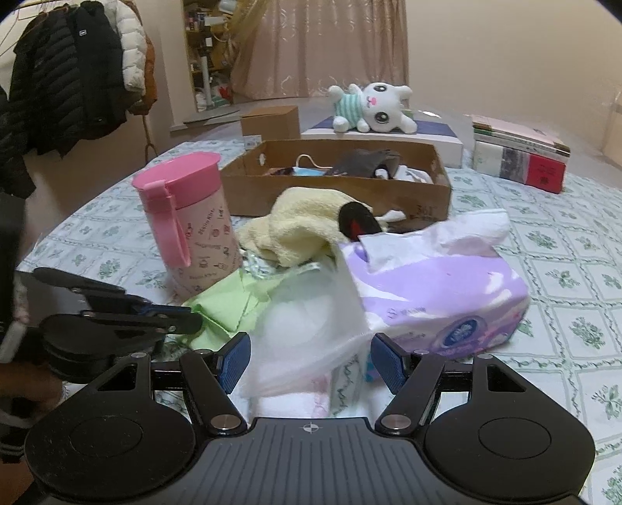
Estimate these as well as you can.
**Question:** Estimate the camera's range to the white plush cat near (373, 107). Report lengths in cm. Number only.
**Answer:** 53.0

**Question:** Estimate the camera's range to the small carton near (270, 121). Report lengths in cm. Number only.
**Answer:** 64.7

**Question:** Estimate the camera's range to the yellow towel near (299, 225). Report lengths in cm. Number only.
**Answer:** 27.5

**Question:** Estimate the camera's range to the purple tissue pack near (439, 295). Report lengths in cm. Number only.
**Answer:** 17.1

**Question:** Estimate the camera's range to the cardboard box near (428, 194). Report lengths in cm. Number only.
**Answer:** 32.5

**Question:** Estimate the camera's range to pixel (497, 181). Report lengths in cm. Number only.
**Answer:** 47.2

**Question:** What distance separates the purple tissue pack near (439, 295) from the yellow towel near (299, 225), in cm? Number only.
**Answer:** 15.0

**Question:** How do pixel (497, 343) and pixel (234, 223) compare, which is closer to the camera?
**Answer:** pixel (497, 343)

